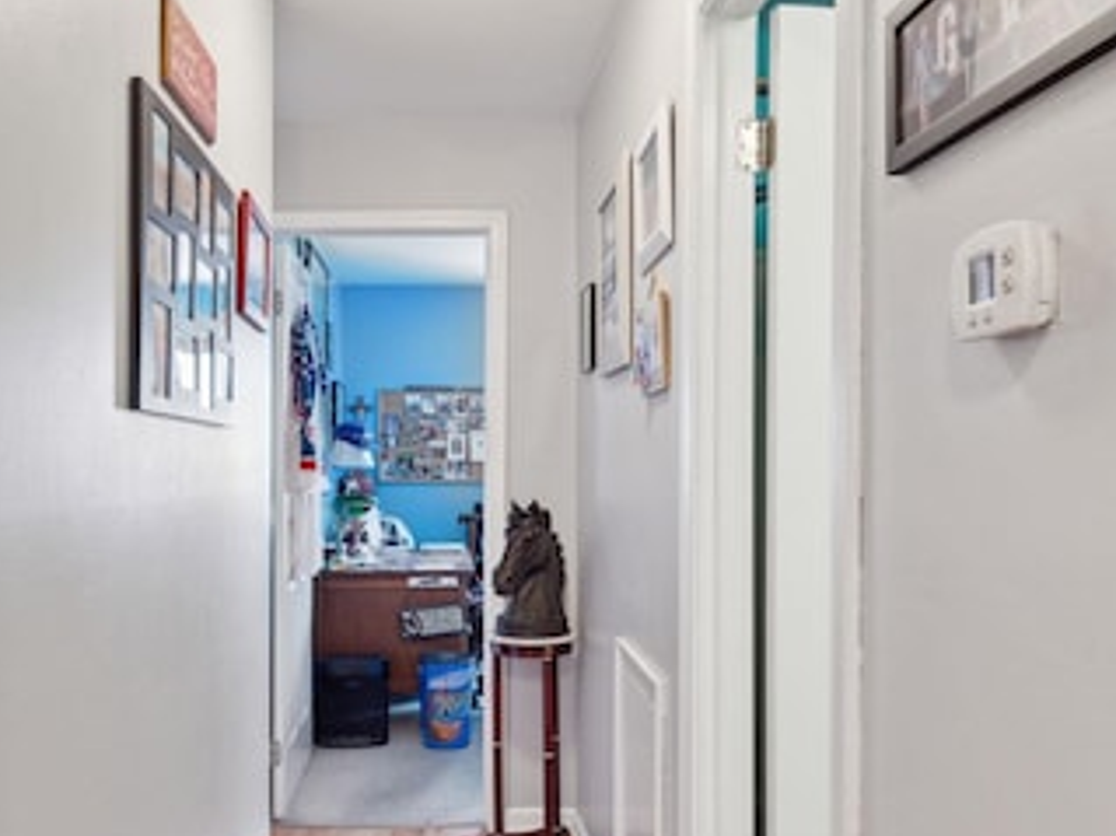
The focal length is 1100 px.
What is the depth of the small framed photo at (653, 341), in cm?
227.1
